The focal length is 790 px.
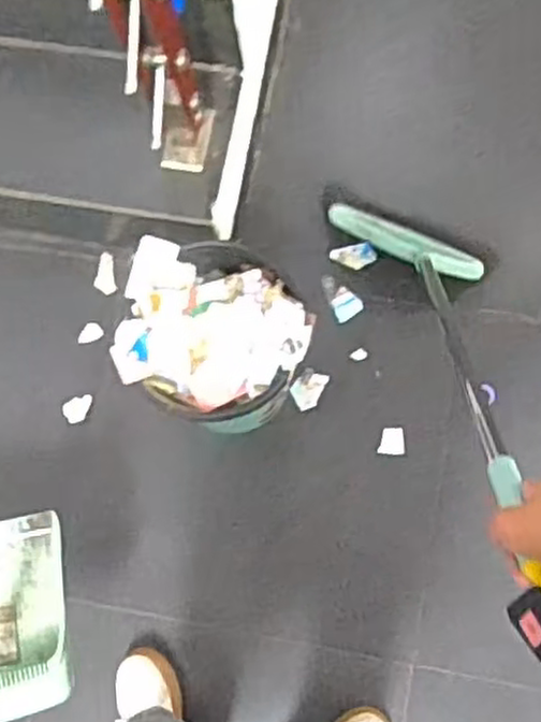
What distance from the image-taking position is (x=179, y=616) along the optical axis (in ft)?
4.153

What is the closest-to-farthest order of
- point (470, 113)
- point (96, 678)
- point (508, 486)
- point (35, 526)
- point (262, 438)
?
point (508, 486), point (35, 526), point (96, 678), point (262, 438), point (470, 113)

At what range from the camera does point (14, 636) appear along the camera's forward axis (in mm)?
1000

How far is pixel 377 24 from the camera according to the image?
1748 millimetres

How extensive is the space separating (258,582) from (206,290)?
0.503m

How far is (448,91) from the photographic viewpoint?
167.4 centimetres

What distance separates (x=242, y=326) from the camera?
109.9 cm

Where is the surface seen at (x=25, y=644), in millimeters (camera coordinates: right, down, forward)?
(-323, 372, 998)

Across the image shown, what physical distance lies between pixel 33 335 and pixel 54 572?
55.4 centimetres

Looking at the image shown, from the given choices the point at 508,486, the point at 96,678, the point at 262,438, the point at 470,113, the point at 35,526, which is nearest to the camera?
the point at 508,486

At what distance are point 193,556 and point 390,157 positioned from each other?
958 mm

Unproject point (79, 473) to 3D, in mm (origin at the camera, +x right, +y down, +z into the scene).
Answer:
(-321, 190, 1310)

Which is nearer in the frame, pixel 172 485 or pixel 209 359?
pixel 209 359

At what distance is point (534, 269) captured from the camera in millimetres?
1512

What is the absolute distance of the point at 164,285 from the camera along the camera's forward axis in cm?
113.1

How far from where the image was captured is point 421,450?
4.347 feet

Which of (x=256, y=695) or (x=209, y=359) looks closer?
(x=209, y=359)

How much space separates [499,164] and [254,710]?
3.643 ft

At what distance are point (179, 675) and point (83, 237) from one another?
786 mm

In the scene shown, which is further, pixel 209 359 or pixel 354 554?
pixel 354 554

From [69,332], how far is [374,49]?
0.898m

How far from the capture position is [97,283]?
144.1cm

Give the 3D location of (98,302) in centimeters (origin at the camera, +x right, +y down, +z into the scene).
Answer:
(-31.0, -10.2, 143.2)
